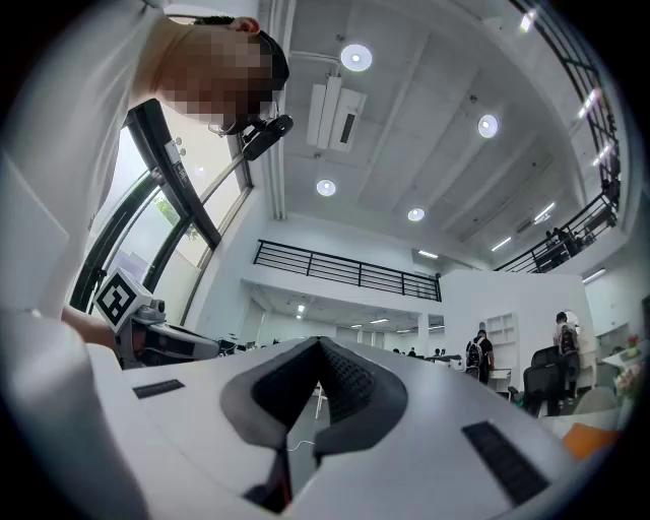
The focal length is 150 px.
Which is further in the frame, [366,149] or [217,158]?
[366,149]

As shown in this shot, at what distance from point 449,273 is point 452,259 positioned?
1942 mm

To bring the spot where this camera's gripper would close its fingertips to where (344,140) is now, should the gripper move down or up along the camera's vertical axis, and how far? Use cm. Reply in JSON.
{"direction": "up", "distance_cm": 241.6}

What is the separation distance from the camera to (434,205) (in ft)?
15.946

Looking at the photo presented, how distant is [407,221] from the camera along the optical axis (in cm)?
572.3

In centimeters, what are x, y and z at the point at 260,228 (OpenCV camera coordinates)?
(-176.7, -100.1, 421.0)

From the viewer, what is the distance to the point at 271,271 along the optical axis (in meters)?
3.885

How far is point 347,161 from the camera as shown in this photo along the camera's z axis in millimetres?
4151

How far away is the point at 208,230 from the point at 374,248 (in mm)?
4670

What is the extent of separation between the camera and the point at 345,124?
2199 millimetres

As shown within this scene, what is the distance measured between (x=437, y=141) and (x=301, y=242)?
5.023 metres

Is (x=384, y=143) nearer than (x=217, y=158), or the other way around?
(x=217, y=158)

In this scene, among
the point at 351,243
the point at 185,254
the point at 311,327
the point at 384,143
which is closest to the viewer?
the point at 185,254

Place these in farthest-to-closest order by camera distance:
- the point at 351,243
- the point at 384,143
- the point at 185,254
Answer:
the point at 351,243 > the point at 384,143 > the point at 185,254

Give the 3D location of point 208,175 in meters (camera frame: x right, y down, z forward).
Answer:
(-1.997, -1.549, 2.138)

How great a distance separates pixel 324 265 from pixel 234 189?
3080 millimetres

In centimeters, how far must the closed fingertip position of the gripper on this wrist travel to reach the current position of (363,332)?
911.9

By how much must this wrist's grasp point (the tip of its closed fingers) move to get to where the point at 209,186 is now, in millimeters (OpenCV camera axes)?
(-1930, -1375, 2047)

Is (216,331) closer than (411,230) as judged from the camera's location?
Yes

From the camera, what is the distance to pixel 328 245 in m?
4.801

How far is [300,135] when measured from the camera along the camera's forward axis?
3.542 meters

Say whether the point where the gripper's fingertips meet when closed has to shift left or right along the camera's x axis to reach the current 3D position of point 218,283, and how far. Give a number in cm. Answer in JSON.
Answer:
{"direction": "left", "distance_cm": 199.6}

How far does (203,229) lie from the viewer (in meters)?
2.234

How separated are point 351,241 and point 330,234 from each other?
0.748m

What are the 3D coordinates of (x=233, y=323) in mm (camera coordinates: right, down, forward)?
(-2317, 1593, 3549)

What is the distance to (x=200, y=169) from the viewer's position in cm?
191.4

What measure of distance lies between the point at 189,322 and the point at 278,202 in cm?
379.8
